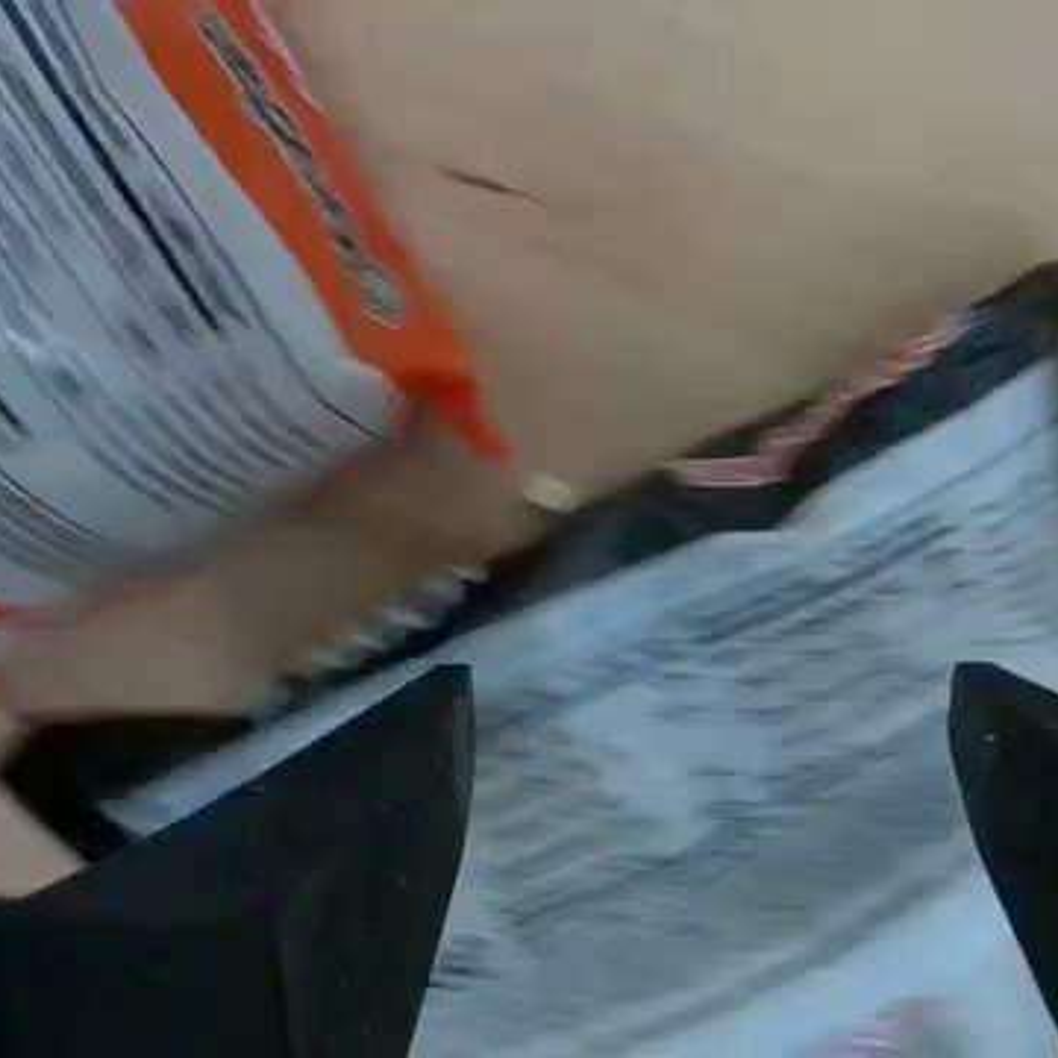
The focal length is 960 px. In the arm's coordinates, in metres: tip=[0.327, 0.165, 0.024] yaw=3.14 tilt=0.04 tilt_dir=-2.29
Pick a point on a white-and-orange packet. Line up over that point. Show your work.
White-and-orange packet: pixel (24, 324)
Going straight down, the gripper lands at: (708, 613)
Offset right in the image ≈ -0.071 m
Offset up in the image ≈ 0.042 m
Image right, in the arm's axes = (cos(yaw), sin(yaw)) = (cos(3.14), sin(3.14)) = (-1.000, 0.002)
Image up, in the arm's axes = (-sin(yaw), cos(yaw)) = (-0.002, -1.000)
Move = offset right · image right + offset up · image up = -0.071 · (-1.000, 0.002) + 0.042 · (-0.002, -1.000) = (0.071, -0.042) m
Goal = tip + move = (0.327, 0.165) + (0.071, -0.042) = (0.398, 0.123) m
Distance to move = √(0.071² + (-0.042)²) = 0.082 m
Already lined up (within 0.02 m)? 0.082 ≥ 0.02, so no
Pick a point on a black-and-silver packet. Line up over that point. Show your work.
Black-and-silver packet: pixel (789, 706)
Going straight down, the gripper lands at: (708, 613)
Offset right in the image ≈ 0.012 m
Offset up in the image ≈ -0.016 m
Image right, in the arm's axes = (cos(yaw), sin(yaw)) = (cos(3.14), sin(3.14)) = (-1.000, 0.002)
Image up, in the arm's axes = (-sin(yaw), cos(yaw)) = (-0.002, -1.000)
Move = offset right · image right + offset up · image up = 0.012 · (-1.000, 0.002) + (-0.016) · (-0.002, -1.000) = (-0.012, 0.016) m
Goal = tip + move = (0.327, 0.165) + (-0.012, 0.016) = (0.315, 0.181) m
Distance to move = √((-0.012)² + 0.016²) = 0.02000 m
Already lined up (within 0.02 m)? 0.02000 ≥ 0.02, so no
